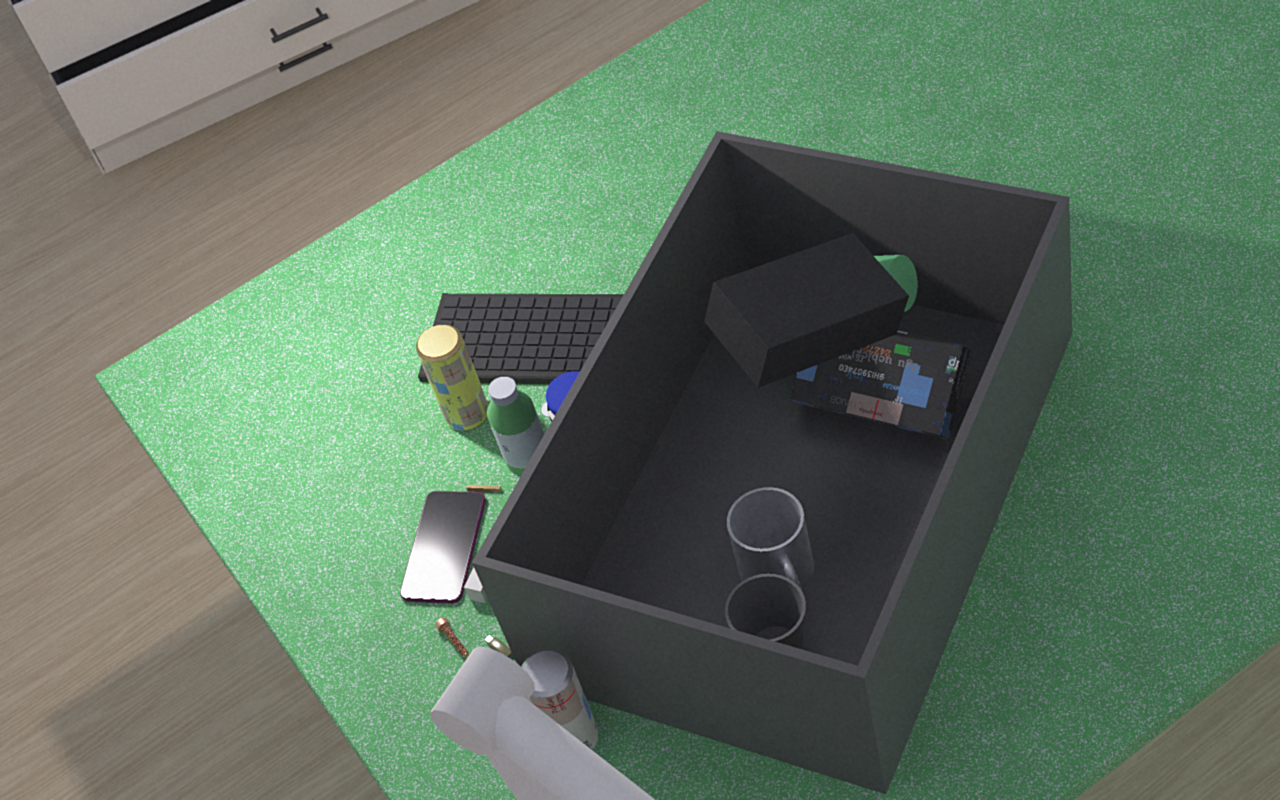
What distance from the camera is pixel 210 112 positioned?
3.901 meters

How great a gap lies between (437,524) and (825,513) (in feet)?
1.412

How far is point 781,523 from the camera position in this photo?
2.093 m

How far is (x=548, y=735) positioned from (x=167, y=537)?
6.324ft

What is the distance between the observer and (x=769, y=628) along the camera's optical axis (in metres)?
2.048

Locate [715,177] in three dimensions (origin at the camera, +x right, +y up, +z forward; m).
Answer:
(0.084, 0.247, 2.211)

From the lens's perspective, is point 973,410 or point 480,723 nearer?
point 480,723

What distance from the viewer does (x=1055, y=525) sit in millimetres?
2071

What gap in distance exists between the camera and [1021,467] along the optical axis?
2124 millimetres

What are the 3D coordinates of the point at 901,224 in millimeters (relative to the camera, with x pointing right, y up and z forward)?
(287, 192, 2185)

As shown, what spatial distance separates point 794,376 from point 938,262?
205 millimetres

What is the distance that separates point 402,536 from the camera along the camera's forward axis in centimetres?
221.7

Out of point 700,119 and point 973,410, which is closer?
point 973,410

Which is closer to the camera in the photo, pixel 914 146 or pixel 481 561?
pixel 481 561

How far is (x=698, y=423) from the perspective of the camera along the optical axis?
7.338 ft

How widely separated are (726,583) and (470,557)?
287 millimetres

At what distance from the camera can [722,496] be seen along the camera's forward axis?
7.112 ft
